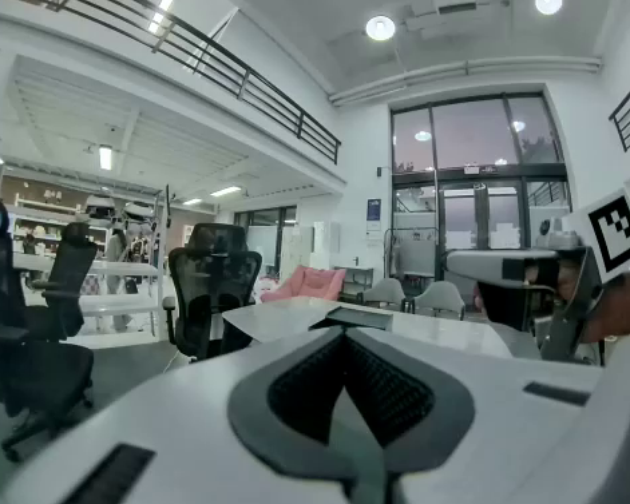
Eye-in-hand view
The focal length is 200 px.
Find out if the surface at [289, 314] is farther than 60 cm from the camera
yes
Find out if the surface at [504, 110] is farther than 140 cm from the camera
yes
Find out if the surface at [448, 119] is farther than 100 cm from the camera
yes
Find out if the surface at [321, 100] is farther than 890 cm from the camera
no
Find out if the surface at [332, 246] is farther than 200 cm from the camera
yes
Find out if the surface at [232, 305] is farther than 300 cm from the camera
no
